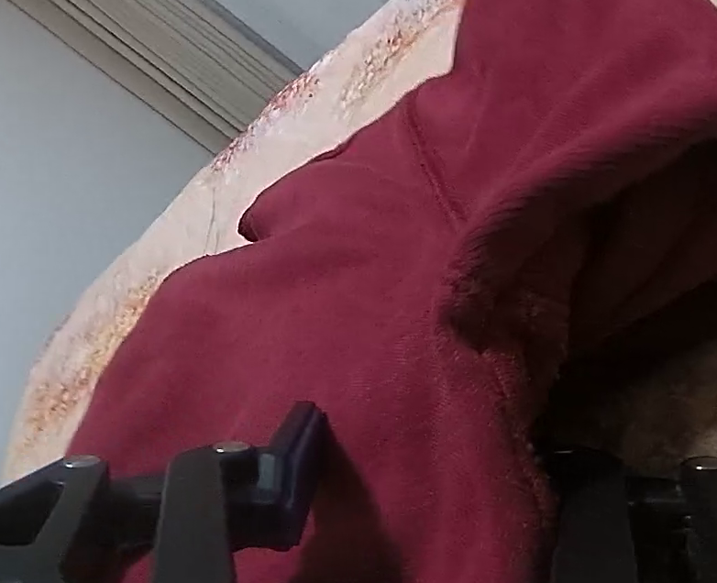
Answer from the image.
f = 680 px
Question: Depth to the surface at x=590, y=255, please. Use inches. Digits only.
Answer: 4

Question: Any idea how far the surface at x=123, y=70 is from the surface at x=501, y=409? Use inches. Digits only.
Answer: 114

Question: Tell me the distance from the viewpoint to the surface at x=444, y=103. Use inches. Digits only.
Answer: 8

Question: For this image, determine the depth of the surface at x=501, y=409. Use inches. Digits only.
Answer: 4

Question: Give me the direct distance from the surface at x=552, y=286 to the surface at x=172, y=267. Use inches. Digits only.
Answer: 22

